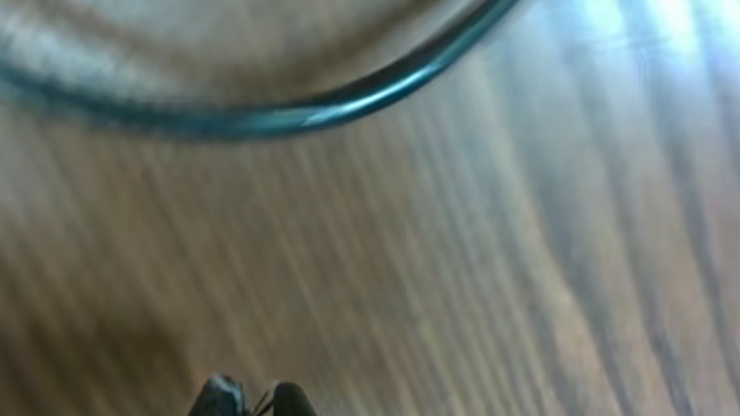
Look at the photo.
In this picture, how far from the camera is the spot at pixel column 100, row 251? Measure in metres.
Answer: About 0.108 m.
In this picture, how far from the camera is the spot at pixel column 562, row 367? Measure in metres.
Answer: About 0.137 m.
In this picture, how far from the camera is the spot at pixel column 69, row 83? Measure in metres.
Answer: About 0.098 m.
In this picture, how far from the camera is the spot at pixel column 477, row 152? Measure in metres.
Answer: About 0.118 m.
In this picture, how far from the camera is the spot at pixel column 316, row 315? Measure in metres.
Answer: About 0.121 m.
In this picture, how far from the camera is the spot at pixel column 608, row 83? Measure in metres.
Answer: About 0.119 m.
